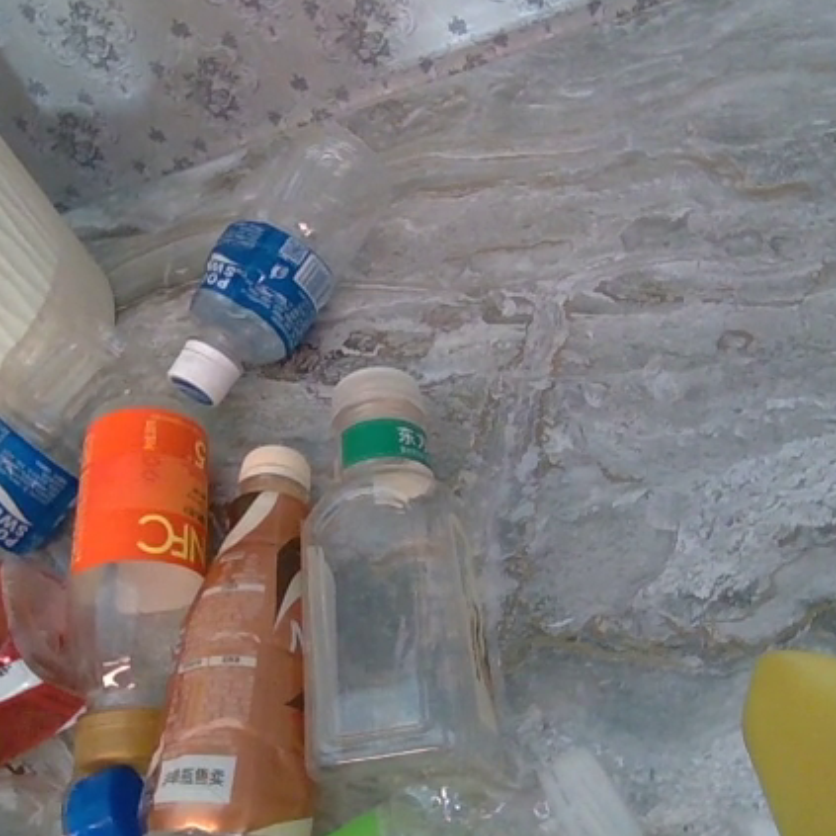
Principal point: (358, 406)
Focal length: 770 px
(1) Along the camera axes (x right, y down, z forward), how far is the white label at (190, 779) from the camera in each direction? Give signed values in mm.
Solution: (-53, 117, 240)
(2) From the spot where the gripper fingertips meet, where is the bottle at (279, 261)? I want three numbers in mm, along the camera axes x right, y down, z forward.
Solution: (-40, -107, 288)
